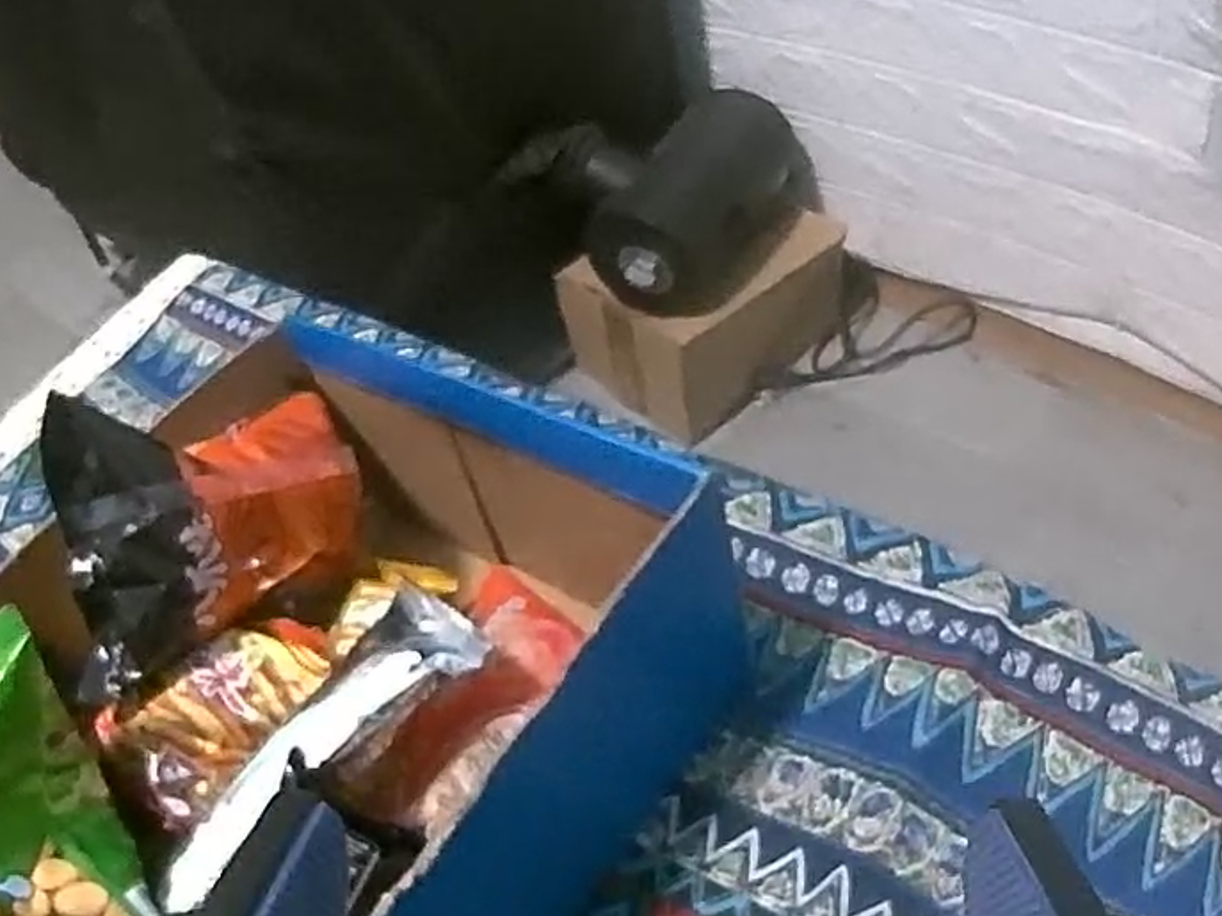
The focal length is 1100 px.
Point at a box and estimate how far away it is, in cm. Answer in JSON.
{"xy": [680, 370], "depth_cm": 94.9}
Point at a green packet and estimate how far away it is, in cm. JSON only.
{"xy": [38, 868], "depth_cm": 28.6}
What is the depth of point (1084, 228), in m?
0.870
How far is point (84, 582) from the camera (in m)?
0.329
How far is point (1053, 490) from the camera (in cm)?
91.1
